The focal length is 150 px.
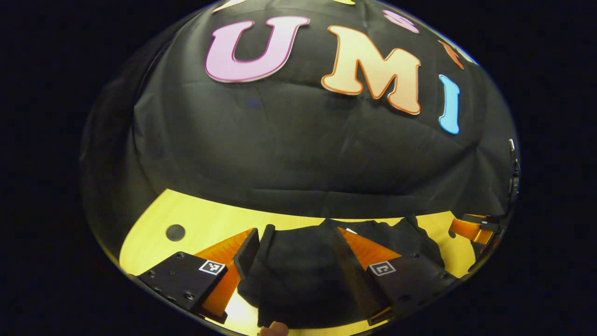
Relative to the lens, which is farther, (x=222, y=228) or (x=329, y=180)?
(x=329, y=180)

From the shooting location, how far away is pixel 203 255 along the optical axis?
0.239 feet

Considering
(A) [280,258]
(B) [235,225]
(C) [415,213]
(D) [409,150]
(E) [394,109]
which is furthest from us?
(C) [415,213]

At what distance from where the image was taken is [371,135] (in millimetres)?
378

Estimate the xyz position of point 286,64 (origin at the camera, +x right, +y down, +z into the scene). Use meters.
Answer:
(-0.029, -0.294, 0.277)

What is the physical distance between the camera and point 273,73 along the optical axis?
292 millimetres

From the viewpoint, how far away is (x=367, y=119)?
35.2 cm

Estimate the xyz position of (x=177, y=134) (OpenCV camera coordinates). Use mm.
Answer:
(-428, -142, 379)

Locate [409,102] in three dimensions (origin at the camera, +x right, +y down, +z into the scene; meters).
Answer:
(0.330, -0.228, 0.305)

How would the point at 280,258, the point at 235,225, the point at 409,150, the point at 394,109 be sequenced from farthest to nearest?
the point at 409,150 → the point at 394,109 → the point at 235,225 → the point at 280,258

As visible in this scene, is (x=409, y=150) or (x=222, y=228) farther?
(x=409, y=150)

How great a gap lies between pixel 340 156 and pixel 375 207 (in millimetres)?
330

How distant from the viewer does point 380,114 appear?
33.9 centimetres

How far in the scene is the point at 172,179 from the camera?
0.50 metres

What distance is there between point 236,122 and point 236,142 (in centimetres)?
6.5

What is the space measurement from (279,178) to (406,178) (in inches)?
18.75

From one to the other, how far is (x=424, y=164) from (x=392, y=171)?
0.16 meters

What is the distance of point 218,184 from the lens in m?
0.49

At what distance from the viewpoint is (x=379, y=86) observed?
0.29 metres

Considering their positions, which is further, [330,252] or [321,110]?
[321,110]

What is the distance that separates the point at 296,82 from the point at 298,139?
17.4 cm

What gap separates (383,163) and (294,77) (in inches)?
15.35

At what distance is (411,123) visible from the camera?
34.2cm
